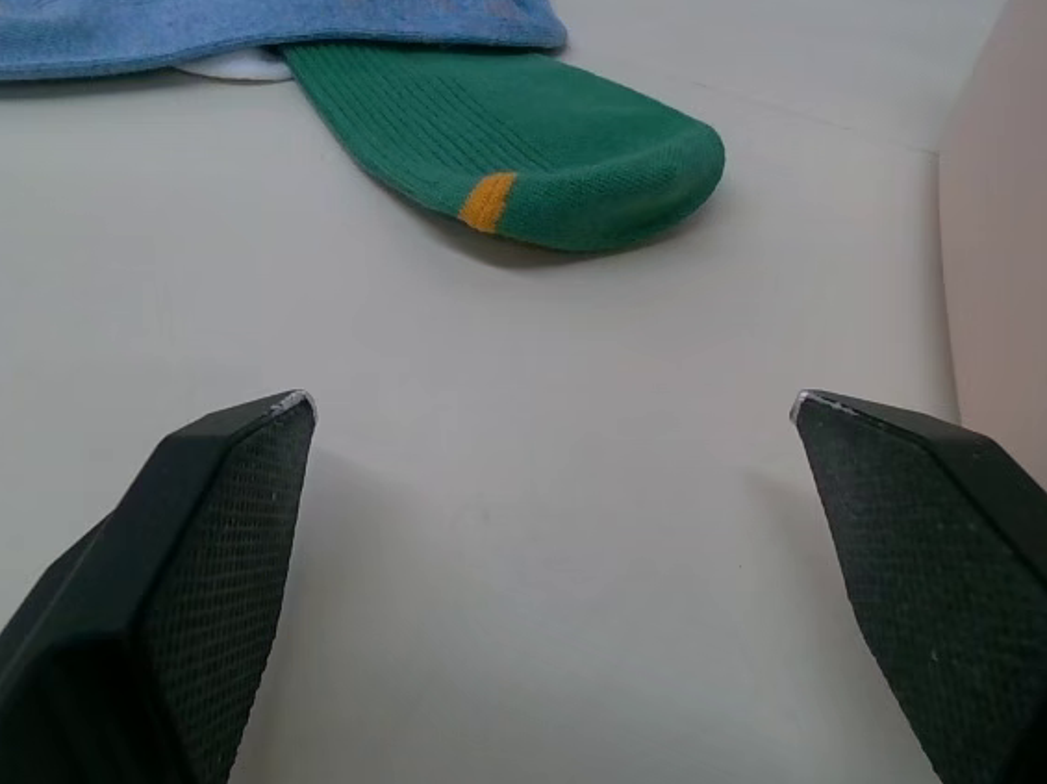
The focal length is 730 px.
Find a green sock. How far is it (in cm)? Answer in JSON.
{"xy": [525, 147], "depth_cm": 19.0}
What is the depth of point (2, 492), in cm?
10.7
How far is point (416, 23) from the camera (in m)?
0.23
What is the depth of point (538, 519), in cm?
11.6
